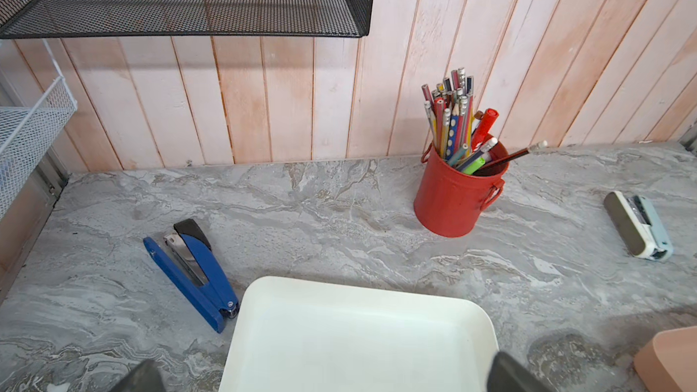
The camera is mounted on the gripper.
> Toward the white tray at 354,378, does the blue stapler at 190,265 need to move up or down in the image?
down
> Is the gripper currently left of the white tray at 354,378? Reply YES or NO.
YES
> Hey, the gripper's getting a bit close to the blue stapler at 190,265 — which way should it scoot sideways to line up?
left
